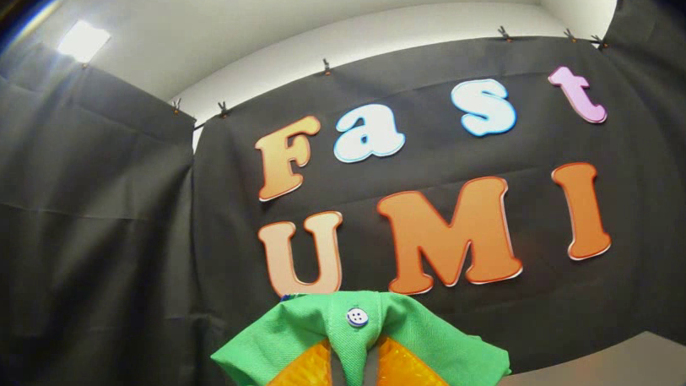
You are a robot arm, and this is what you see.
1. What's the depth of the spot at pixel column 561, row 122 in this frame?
72.7 cm.
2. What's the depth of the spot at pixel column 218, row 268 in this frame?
93.7 cm.
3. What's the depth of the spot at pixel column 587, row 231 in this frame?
57.2 cm.
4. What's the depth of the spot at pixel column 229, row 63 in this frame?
282.1 cm.
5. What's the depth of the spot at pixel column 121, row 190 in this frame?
77.4 cm.
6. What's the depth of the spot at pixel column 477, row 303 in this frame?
62.8 cm.
